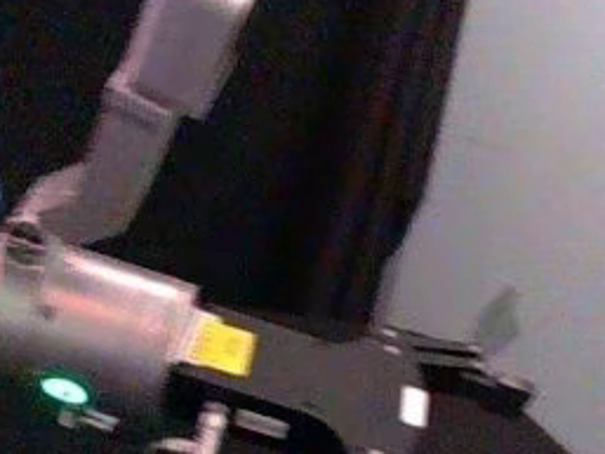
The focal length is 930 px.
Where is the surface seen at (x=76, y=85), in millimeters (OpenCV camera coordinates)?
(-211, -130, 911)

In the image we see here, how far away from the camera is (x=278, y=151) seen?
0.988m

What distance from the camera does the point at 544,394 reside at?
0.739 metres

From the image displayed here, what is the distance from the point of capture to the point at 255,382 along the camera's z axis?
0.342m

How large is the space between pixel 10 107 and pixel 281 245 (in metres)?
0.303

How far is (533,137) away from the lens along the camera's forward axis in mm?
815

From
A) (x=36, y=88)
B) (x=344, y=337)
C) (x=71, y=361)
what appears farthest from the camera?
(x=36, y=88)

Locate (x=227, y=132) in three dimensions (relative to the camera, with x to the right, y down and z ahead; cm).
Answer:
(-7.5, -9.3, 96.6)

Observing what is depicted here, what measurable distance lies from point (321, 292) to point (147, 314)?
66.0 centimetres

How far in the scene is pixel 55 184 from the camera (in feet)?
1.081

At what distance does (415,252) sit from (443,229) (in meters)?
0.058

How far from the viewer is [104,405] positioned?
34.4 centimetres

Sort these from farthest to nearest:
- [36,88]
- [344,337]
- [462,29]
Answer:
[462,29], [36,88], [344,337]

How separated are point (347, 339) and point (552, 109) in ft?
0.867

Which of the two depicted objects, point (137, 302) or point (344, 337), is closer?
point (137, 302)

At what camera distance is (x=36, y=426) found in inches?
21.88

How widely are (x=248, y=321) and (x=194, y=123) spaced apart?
60.8 centimetres

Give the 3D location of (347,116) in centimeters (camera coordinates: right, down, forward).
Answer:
(4.7, -11.2, 97.9)

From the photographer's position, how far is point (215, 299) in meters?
1.012

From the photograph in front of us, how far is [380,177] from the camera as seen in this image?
0.975 m

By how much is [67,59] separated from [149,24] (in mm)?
668

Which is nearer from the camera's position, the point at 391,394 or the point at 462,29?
the point at 391,394

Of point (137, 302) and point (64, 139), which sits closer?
point (137, 302)
